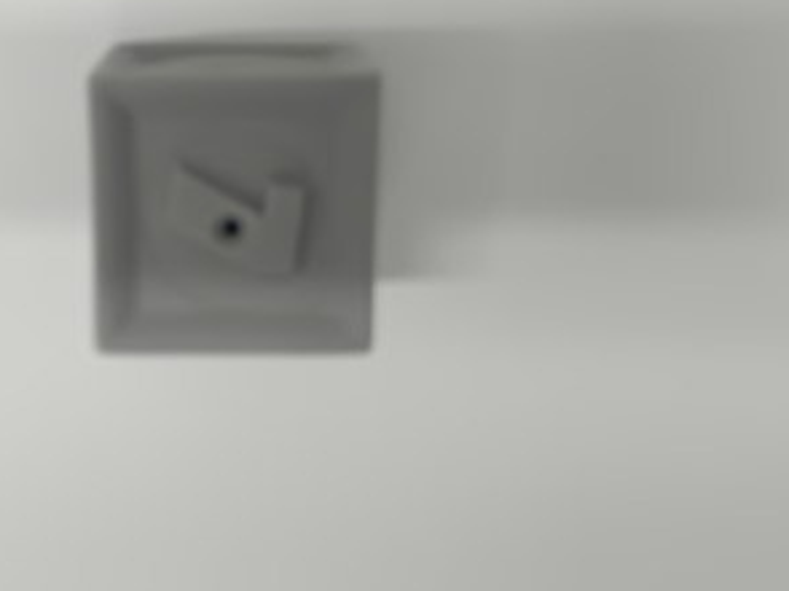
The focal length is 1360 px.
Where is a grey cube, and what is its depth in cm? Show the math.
Pixel: (232, 143)
Opposite edges: (95, 196), (374, 196)
Size in pixels = 374 - 95 = 279 px
Actual size ≈ 5.3 cm
Depth = focal length * actual size / size in pixels = 1360 * 5.3 / 279 = 25.8 cm
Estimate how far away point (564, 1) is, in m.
0.296
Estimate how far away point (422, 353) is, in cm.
31.9
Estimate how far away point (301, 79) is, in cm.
24.9
